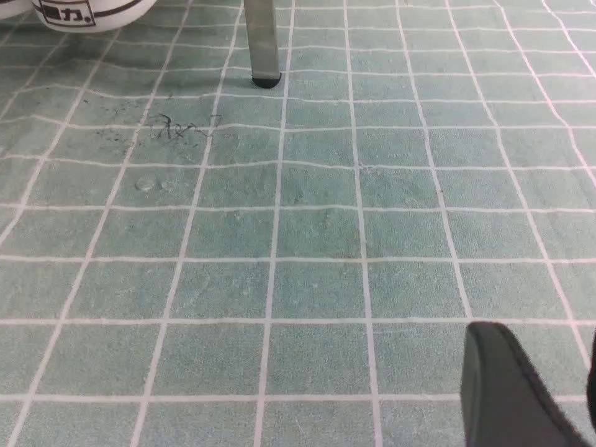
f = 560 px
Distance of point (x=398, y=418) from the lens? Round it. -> 23 cm
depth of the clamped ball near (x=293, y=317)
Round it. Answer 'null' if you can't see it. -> null
